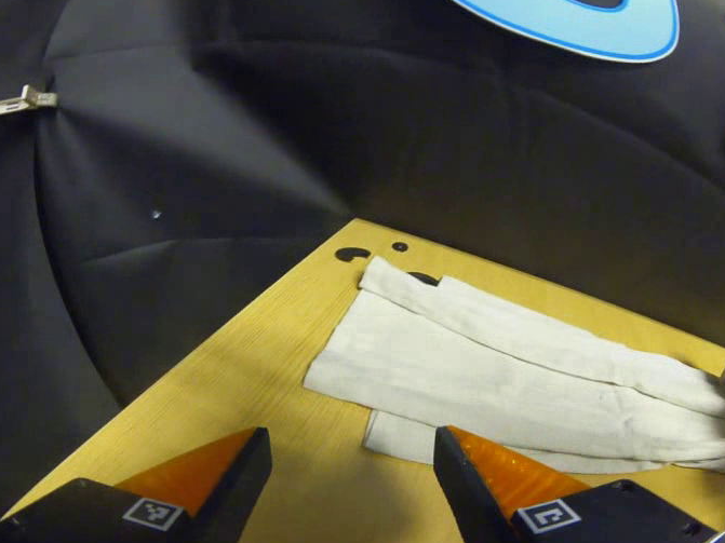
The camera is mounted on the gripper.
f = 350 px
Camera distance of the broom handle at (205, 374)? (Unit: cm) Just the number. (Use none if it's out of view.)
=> none
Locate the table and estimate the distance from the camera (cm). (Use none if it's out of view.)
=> (270, 403), 23.7 cm
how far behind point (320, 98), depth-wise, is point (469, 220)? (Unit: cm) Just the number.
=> 6.5
